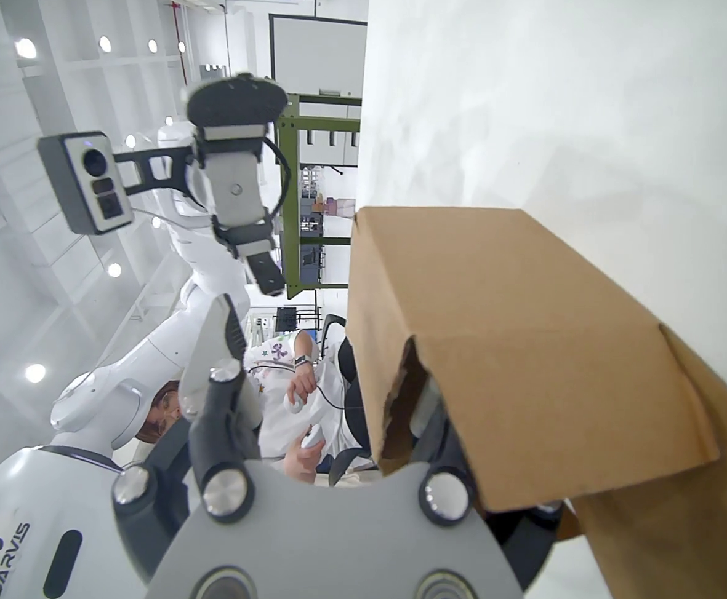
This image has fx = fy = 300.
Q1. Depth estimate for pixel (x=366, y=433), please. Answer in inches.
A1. 33.1 in

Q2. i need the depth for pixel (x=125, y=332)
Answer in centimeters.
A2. 440.6 cm

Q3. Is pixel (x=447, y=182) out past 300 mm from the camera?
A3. no

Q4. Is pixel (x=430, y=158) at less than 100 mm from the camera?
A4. no

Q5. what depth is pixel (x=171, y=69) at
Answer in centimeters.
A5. 454.7 cm

